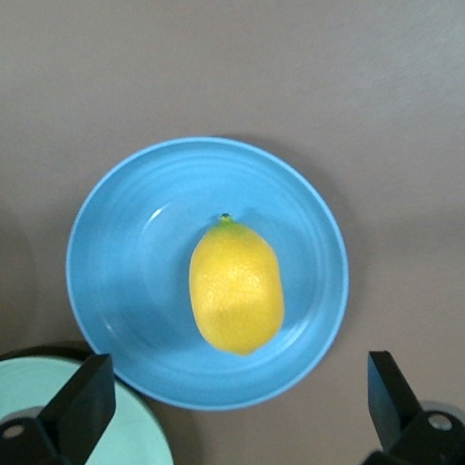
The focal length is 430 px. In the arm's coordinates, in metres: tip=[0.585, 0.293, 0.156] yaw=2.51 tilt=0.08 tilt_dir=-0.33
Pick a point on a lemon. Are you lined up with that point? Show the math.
Lemon: at (236, 287)
Where the gripper would land: (262, 279)
Error right in the picture ≈ -0.015 m
Error up in the picture ≈ -0.003 m
Picture right, in the arm's axes = (cos(yaw), sin(yaw)) = (cos(2.51), sin(2.51)) = (-0.807, 0.590)
Picture up, in the arm's axes = (-sin(yaw), cos(yaw)) = (-0.590, -0.807)
Move = error right × picture right + error up × picture up = -0.015 × (-0.807, 0.590) + (-0.003) × (-0.590, -0.807) = (0.014, -0.006) m
Target = tip + move = (0.585, 0.293) + (0.014, -0.006) = (0.599, 0.287) m
Distance to move = √(0.014² + (-0.006)²) = 0.015 m
Lined up (within 0.02 m)? 0.015 < 0.02, so yes
